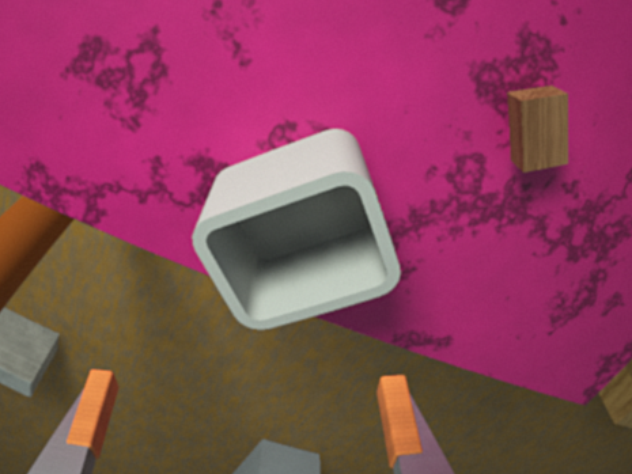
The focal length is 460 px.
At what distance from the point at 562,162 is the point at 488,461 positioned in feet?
6.16

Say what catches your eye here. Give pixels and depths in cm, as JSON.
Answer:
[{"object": "bin", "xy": [299, 237], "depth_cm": 30.0}, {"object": "block", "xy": [538, 128], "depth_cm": 24.7}]

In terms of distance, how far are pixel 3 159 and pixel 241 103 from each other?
0.583 feet

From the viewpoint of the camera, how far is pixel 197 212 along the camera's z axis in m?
0.29

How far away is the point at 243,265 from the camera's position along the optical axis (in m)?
0.28

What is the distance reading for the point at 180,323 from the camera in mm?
1269

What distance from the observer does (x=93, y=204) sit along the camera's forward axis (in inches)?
11.30

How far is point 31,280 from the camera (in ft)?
3.90

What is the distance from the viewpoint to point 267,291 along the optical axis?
0.28m

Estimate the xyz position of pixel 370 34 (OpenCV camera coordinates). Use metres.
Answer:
(0.032, -0.112, 0.238)

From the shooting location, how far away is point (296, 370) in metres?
1.37

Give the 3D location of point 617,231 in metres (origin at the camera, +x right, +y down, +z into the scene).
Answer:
(0.239, -0.002, 0.310)

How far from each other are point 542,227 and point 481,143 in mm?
86

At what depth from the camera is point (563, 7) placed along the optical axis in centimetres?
22.7
